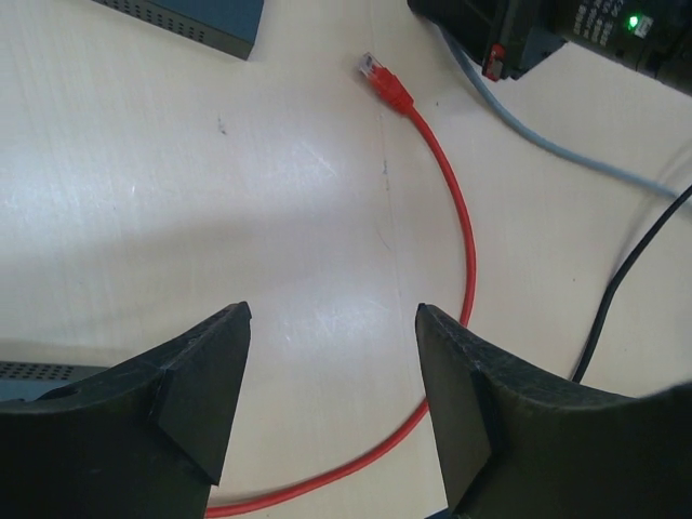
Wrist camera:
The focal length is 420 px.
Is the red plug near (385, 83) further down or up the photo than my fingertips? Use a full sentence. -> The red plug near (385, 83) is further up in the photo.
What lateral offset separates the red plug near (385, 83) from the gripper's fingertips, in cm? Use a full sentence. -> The lateral shift required before the jaws line up with the red plug near (385, 83) is 2.8 cm to the right.
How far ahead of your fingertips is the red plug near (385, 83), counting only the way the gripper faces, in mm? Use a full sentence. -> For the fingertips to be even with the red plug near (385, 83), the arm must advance 160 mm.
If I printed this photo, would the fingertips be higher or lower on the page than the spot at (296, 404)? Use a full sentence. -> The fingertips are higher in the photo.
